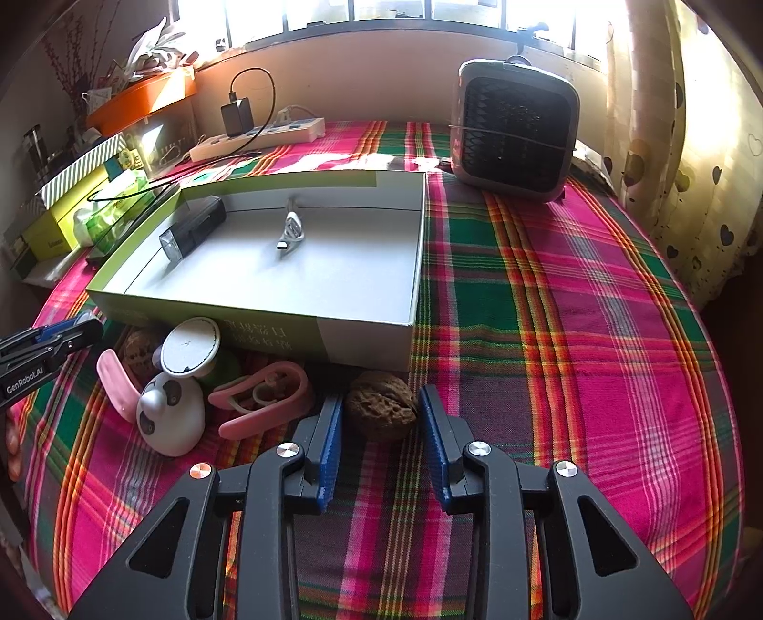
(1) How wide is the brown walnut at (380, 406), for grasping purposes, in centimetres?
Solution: 2.7 cm.
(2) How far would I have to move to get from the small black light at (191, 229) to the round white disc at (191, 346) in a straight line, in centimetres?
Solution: 14.3 cm.
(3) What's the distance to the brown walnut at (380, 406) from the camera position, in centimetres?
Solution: 10.6 cm.
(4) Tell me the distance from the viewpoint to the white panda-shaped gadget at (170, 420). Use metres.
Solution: 0.103 m.
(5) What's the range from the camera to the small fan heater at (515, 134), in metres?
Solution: 0.194 m.
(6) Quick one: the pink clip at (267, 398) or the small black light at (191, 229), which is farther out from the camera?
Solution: The small black light.
